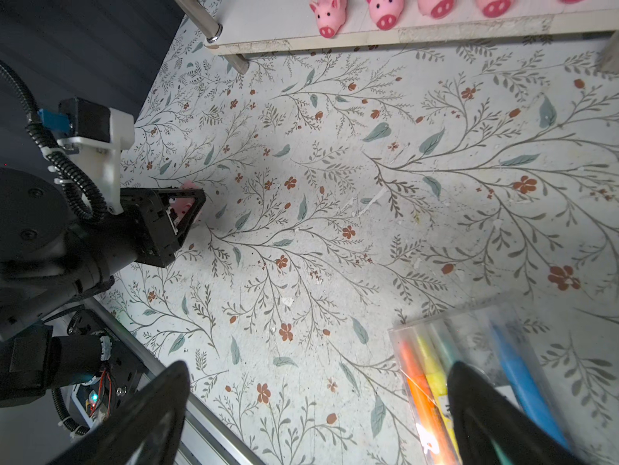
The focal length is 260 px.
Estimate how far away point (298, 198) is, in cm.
32.6
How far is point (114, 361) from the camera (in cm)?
38.4
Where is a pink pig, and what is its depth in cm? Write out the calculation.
Position in the image: (333, 16)
Opposite edges: (316, 19), (346, 19)
Apparent span = 346 - 316 = 30 px
True span ≈ 3.0 cm
Distance = focal length · true span / apparent span = 260 · 3.0 / 30 = 26.0 cm
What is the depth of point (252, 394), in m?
0.284
